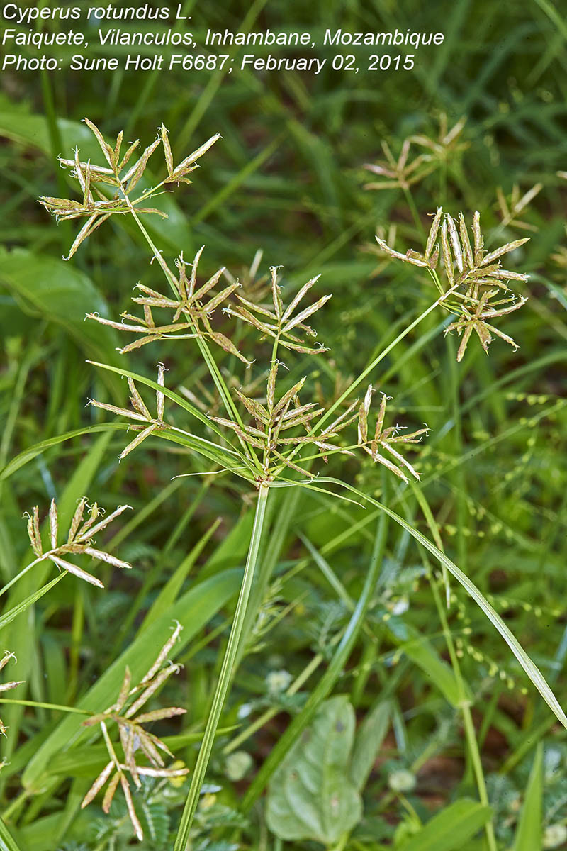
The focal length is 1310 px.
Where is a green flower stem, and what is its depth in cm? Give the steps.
Location: (200, 341)
Edge pixels: (116, 175), (242, 441)
Size in pixels = √((242 - 116)² + (441 - 175)²) = 294 px
True size ≈ 6.0 cm
Depth = focal length × true size / size in pixels = 1310 × 6.0 / 294 = 26.7 cm
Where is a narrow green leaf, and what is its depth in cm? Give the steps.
Location: (136, 663)
Edge pixels: (22, 779), (237, 569)
Size in pixels = √((237 - 22)² + (779 - 569)²) = 301 px
True size ≈ 7.9 cm
Depth = focal length × true size / size in pixels = 1310 × 7.9 / 301 = 34.4 cm
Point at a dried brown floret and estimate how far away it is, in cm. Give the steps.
Location: (135, 736)
Edge pixels: (106, 811), (178, 624)
Size in pixels = √((178 - 106)² + (811 - 624)²) = 200 px
True size ≈ 3.8 cm
Depth = focal length × true size / size in pixels = 1310 × 3.8 / 200 = 24.9 cm
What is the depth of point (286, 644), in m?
0.443
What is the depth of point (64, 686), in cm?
41.1
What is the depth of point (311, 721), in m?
0.364
